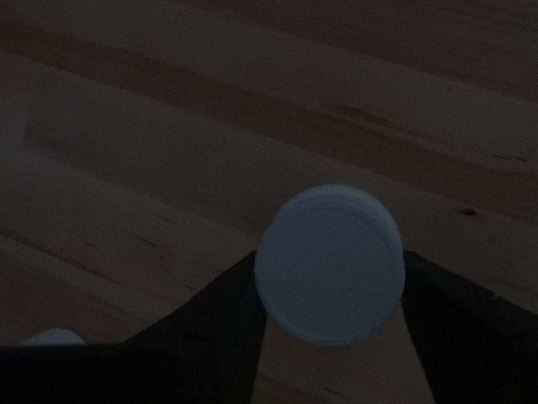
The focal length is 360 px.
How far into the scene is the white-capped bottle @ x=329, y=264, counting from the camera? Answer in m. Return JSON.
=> {"result_m": 0.080}
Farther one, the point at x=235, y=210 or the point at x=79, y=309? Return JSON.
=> {"result": "point at x=79, y=309"}
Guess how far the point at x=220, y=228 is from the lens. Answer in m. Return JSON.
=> {"result_m": 0.166}
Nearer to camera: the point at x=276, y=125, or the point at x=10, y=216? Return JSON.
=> {"result": "point at x=276, y=125"}
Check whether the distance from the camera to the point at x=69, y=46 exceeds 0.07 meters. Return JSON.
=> {"result": true}
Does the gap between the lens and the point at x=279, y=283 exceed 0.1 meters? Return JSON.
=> {"result": false}
